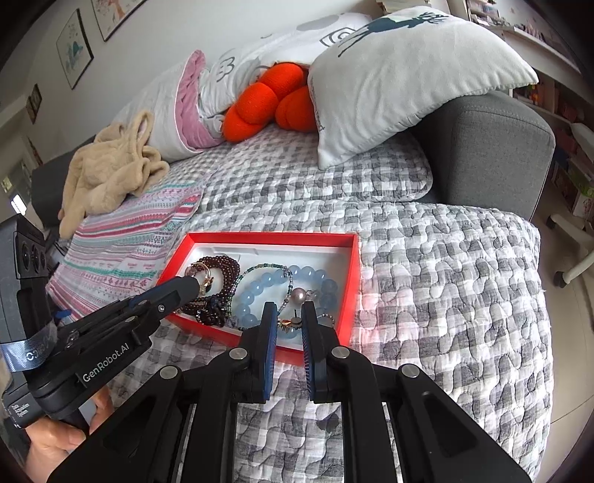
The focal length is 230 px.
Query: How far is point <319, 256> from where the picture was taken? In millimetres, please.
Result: 182
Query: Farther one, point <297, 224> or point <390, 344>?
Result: point <297, 224>
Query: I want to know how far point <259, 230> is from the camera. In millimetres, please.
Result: 295
